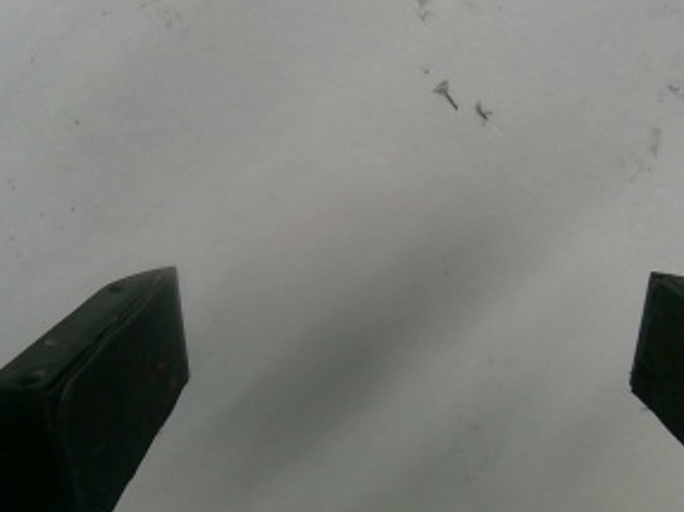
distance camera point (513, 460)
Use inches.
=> 6.7 in
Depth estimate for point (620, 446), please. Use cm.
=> 17.5 cm
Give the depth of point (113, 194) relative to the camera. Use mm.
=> 137 mm
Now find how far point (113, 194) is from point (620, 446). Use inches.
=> 7.1 in
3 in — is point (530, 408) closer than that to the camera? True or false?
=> False
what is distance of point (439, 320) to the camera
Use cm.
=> 15.6 cm
